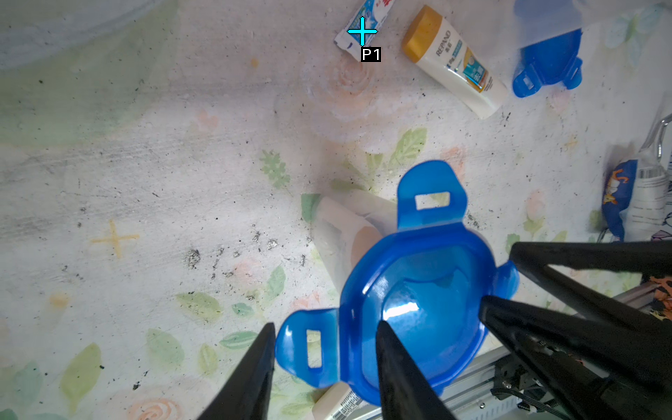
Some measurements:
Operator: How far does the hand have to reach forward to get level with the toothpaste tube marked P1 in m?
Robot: about 0.187 meters
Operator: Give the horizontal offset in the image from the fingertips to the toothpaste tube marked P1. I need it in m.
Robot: 0.030 meters to the right
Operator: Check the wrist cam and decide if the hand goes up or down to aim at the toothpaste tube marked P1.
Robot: up
